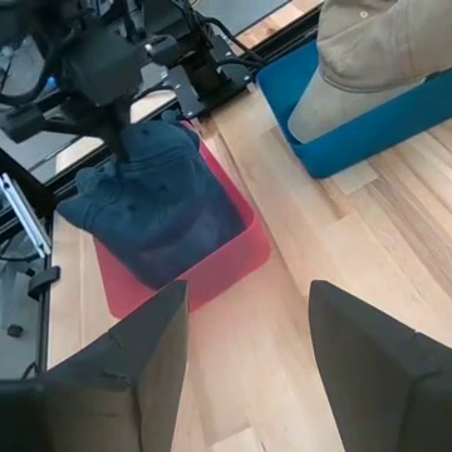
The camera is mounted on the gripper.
To move the blue hat at [161, 201] onto the spot of the tan hat at [393, 44] by the shortest path, which way does it go in the image, right or left?
Answer: right
If a spotlight sweeping sideways lit the tan hat at [393, 44] first and then the blue hat at [161, 201], which way was it moving, right or left?
Answer: left
If y increases upward from the bottom of the image, is the y of the tan hat at [393, 44] minus the y of the blue hat at [161, 201] negative or positive?
Answer: positive
If the robot collected items in top-down order as shown in the photo, which of the tan hat at [393, 44] or the blue hat at [161, 201] would be collected later?
Answer: the blue hat
